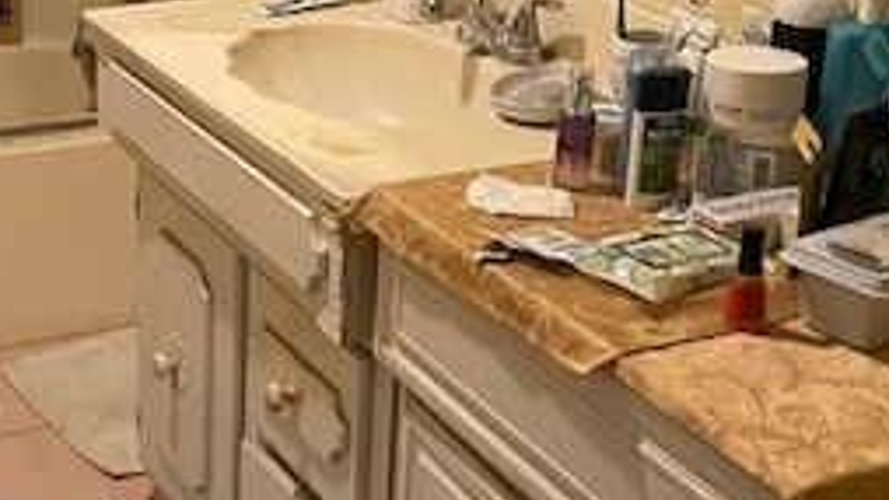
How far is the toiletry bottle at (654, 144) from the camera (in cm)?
159.4
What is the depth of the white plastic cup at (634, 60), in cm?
168.4
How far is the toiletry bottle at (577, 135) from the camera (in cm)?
166.4
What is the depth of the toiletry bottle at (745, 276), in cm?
136.8
